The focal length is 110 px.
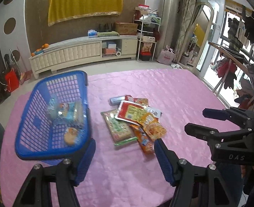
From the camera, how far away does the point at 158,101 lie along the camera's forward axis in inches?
16.65

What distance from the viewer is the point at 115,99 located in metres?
0.379

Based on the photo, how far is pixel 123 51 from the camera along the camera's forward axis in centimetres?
158.1

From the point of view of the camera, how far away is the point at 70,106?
316 mm

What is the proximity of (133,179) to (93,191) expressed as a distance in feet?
0.338

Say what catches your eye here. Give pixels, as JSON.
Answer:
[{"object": "blue basket", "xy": [24, 134]}]

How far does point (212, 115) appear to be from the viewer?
158 mm

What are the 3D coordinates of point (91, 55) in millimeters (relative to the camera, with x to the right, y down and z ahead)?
(-512, -702, 1429)

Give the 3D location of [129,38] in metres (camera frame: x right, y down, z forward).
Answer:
(0.038, -0.981, 1.451)

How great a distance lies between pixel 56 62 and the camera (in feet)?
4.090

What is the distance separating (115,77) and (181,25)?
1.837 metres

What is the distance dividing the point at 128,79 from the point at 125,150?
13.32 inches

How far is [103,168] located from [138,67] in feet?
4.902

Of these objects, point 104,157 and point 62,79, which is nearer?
point 104,157

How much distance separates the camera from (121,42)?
1471mm

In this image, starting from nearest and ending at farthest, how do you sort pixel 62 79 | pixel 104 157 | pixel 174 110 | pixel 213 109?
pixel 213 109, pixel 104 157, pixel 62 79, pixel 174 110

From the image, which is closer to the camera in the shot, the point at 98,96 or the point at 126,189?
the point at 126,189

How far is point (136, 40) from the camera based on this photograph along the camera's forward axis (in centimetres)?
150.7
